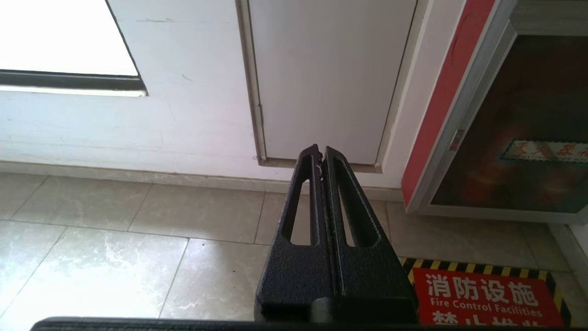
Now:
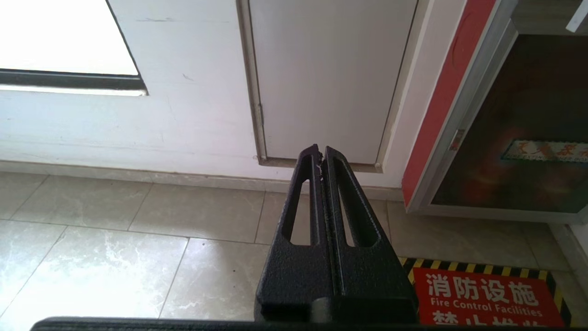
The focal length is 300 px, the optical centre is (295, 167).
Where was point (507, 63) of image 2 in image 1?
[507, 64]
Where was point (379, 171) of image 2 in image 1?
[379, 171]
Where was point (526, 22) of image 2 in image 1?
[525, 23]
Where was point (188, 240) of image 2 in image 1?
[188, 240]
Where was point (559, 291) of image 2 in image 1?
[558, 291]
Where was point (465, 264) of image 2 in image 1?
[464, 264]
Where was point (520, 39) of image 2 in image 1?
[519, 39]
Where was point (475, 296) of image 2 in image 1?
[474, 296]
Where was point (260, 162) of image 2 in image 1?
[259, 163]
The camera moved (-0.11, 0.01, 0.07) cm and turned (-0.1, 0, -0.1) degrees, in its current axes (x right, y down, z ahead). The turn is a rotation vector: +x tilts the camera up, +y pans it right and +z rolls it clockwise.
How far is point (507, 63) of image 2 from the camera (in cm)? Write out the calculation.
In image 1: (507, 64)
Lens distortion: small
Corrected for the turn = (507, 64) rotated by (0.1, 0, 0.1) degrees = (507, 64)
Disparity in y = 64 - 63 = 1 px, too small to triangulate
Depth ≈ 75.2 cm
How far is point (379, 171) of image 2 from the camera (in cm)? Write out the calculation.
In image 1: (379, 171)
Lens distortion: small
Corrected for the turn = (379, 171) rotated by (0.1, 0, 0.1) degrees = (379, 171)
Disparity in x = 379 - 379 = 0 px, too small to triangulate
Depth ≈ 133.9 cm
